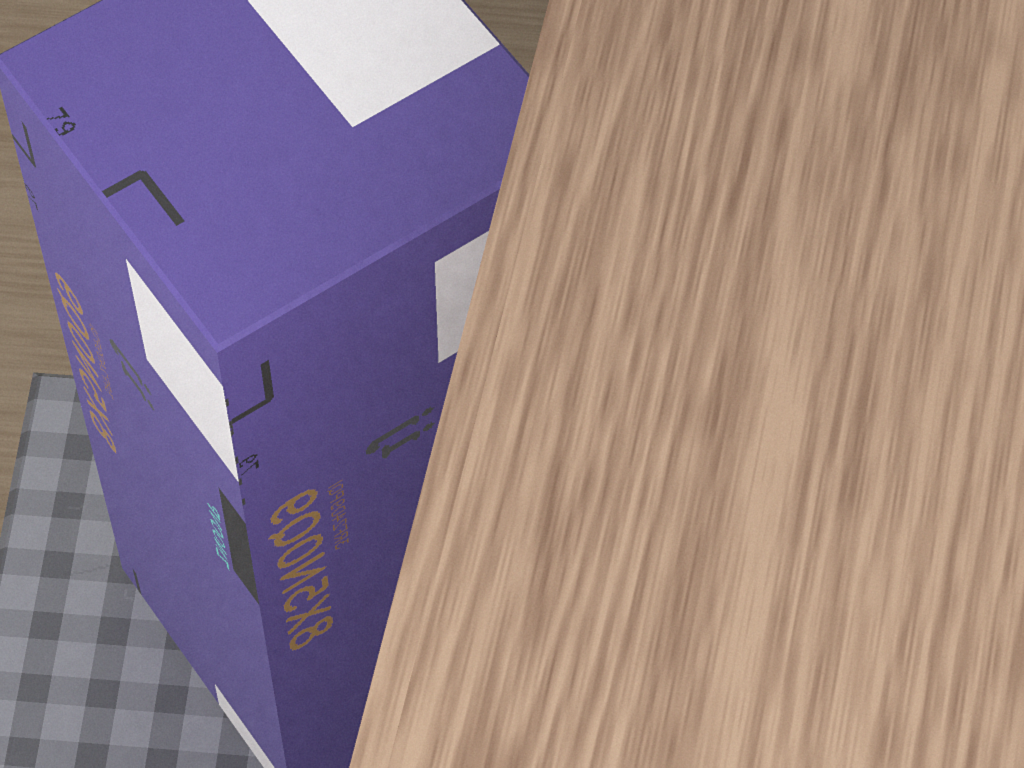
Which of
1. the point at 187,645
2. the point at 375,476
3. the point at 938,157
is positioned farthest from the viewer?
the point at 187,645

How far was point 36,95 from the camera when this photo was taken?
47.1 centimetres

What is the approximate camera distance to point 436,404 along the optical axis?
19.93 inches

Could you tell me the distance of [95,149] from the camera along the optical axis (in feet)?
1.526

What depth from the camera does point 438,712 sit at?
308 mm

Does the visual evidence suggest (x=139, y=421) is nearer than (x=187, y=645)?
Yes

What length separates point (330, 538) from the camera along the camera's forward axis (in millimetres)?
521

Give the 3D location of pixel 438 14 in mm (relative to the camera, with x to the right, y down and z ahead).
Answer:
(-12, -62, 479)

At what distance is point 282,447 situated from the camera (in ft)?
1.585

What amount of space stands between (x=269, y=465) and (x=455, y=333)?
0.128 feet

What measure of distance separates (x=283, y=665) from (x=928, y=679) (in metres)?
0.257

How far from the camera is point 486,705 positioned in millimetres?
308

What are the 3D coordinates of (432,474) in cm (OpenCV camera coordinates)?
(-0.9, 1.0, 32.3)

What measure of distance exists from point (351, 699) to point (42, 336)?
0.864 metres

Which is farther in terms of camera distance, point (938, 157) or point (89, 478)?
point (89, 478)

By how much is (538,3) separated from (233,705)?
961 mm

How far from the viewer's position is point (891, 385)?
1.078 ft

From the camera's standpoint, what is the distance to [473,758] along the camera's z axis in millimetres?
305

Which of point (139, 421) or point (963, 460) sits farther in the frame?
point (139, 421)

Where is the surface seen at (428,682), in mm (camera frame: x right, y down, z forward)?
(-9, 32, 310)

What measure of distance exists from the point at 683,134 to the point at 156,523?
24.9 cm

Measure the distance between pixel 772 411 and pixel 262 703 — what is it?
0.266 meters

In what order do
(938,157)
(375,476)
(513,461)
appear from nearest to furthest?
(513,461), (938,157), (375,476)
